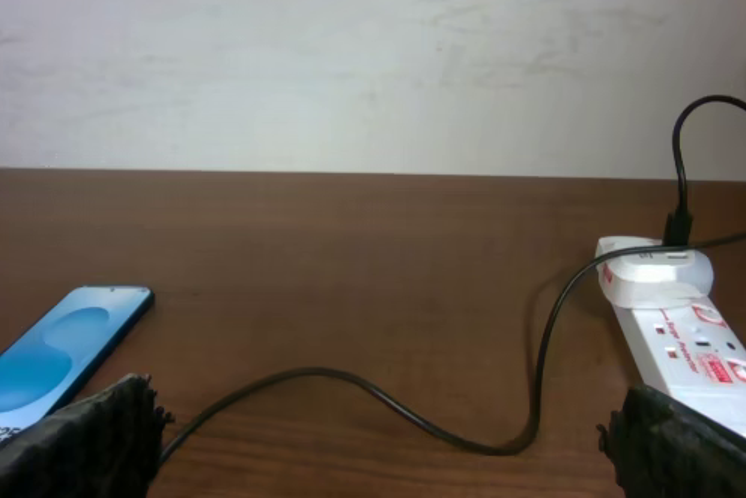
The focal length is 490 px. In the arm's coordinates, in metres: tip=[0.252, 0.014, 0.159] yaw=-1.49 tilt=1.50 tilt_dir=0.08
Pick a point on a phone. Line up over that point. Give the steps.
Phone: at (44, 367)
Where the gripper would land: below the picture
Error right in the picture ≈ -0.244 m
Error up in the picture ≈ 0.176 m
Picture right, in the arm's axes = (cos(yaw), sin(yaw)) = (cos(-1.49), sin(-1.49)) = (0.081, -0.997)
Picture up, in the arm's axes = (-sin(yaw), cos(yaw)) = (0.997, 0.081)
Move = error right · picture right + error up · picture up = -0.244 · (0.081, -0.997) + 0.176 · (0.997, 0.081) = (0.156, 0.258) m
Target = tip + move = (0.252, 0.014) + (0.156, 0.258) = (0.408, 0.272) m
Length of the move = √(0.156² + 0.258²) = 0.301 m
Lined up to begin with (within 0.02 m)? 0.301 ≥ 0.02, so no
